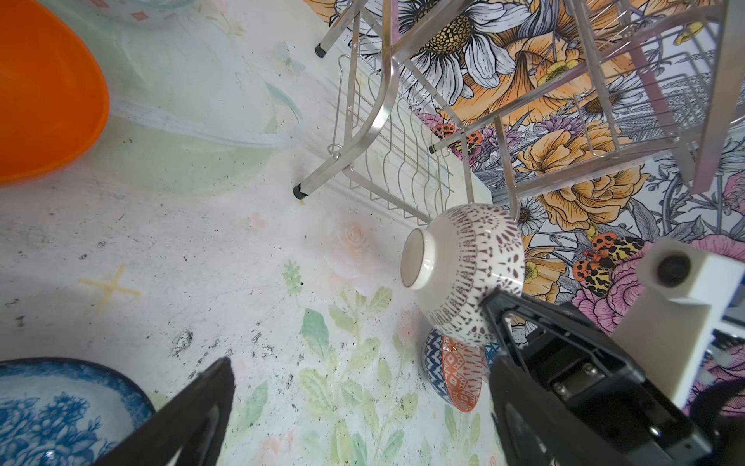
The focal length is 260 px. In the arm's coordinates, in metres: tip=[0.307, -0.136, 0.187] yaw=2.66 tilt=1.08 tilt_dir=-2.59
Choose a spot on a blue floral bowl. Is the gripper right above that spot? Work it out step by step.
Blue floral bowl: at (73, 406)
Where the gripper would land: (207, 358)
Gap right in the picture ≈ -0.069 m
Gap up in the picture ≈ -0.020 m
Picture right, in the arm's axes = (cos(yaw), sin(yaw)) = (cos(2.66), sin(2.66)) = (-0.886, 0.463)
Picture up, in the arm's axes = (-sin(yaw), cos(yaw)) = (-0.463, -0.886)
Move = gap right * picture right + gap up * picture up = -0.069 * (-0.886, 0.463) + (-0.020) * (-0.463, -0.886) = (0.070, -0.014) m
New position = tip + move = (0.307, -0.136) + (0.070, -0.014) = (0.377, -0.150) m
Distance to move = sqrt(0.070^2 + (-0.014)^2) = 0.071 m
Lined up (within 0.02 m)? 0.071 >= 0.02, so no
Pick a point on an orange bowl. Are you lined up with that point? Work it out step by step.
Orange bowl: at (52, 83)
Where the gripper would land: (207, 358)
Gap right in the picture ≈ -0.128 m
Gap up in the picture ≈ 0.148 m
Picture right, in the arm's axes = (cos(yaw), sin(yaw)) = (cos(2.66), sin(2.66)) = (-0.886, 0.463)
Picture up, in the arm's axes = (-sin(yaw), cos(yaw)) = (-0.463, -0.886)
Move = gap right * picture right + gap up * picture up = -0.128 * (-0.886, 0.463) + 0.148 * (-0.463, -0.886) = (0.045, -0.190) m
New position = tip + move = (0.307, -0.136) + (0.045, -0.190) = (0.352, -0.326) m
Distance to move = sqrt(0.045^2 + (-0.190)^2) = 0.195 m
Lined up (within 0.02 m)? 0.195 >= 0.02, so no
